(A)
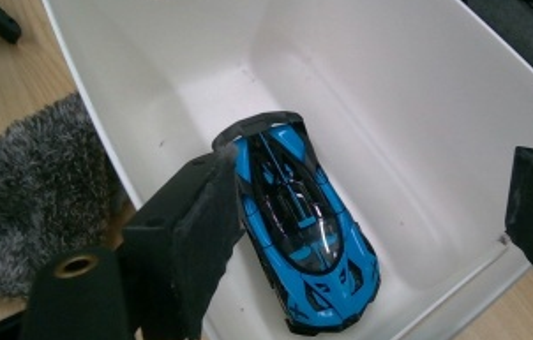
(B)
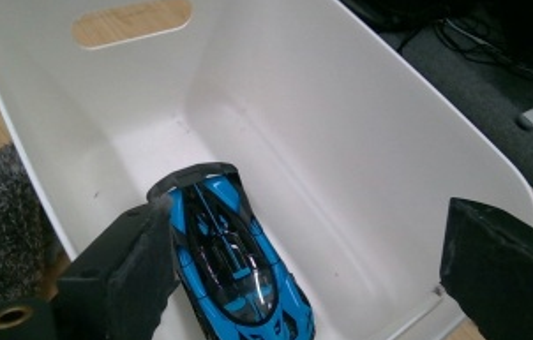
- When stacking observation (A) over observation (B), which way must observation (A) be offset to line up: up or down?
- down
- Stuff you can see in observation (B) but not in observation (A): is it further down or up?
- up
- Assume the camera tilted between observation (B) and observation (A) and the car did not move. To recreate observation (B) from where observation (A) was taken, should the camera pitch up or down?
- up
